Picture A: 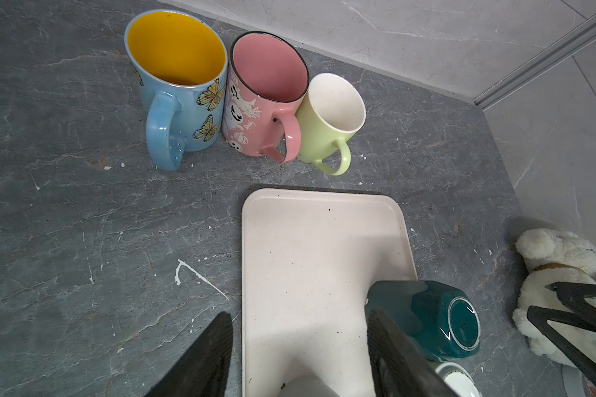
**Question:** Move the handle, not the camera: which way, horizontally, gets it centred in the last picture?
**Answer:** right

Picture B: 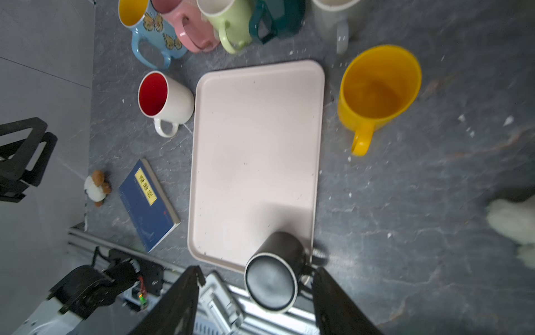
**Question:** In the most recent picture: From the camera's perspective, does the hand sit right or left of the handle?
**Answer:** left

